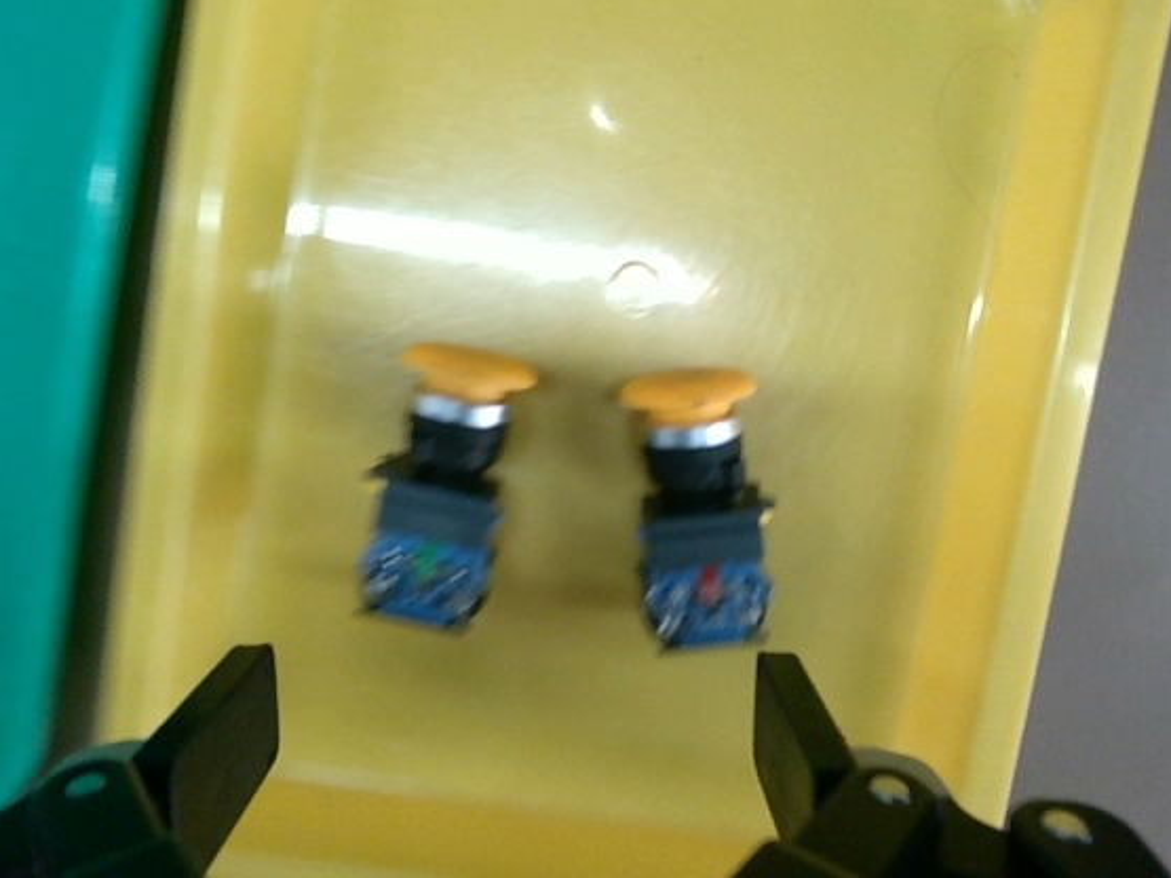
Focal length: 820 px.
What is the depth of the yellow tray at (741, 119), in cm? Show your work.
Physical span ≈ 26.9 cm
Edge pixels: (142, 371), (1096, 371)
Apparent span = 1096 − 142 = 954 px
Distance = focal length × physical span / apparent span = 820 × 26.9 / 954 = 23.1 cm
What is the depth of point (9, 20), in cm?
24.2
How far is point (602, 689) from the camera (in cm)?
26.5
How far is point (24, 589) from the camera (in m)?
0.248
